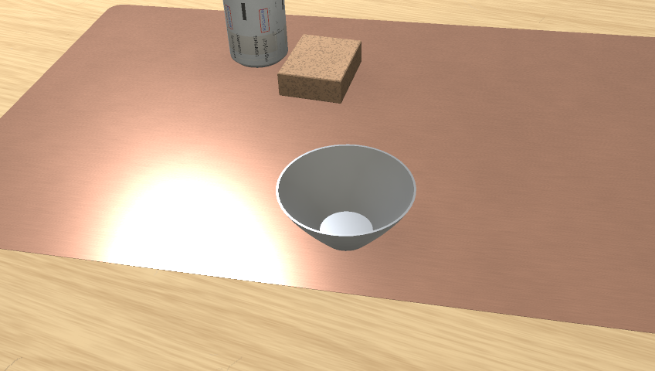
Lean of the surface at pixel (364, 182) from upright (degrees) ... 35
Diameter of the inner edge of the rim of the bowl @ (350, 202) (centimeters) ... 8.3
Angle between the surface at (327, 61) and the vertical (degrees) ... 90
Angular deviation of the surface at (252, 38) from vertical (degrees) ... 0
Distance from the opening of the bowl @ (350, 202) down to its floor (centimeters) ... 3.7
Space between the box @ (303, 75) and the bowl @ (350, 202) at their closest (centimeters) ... 10.9
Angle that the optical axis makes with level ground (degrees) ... 41
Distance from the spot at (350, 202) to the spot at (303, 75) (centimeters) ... 14.5
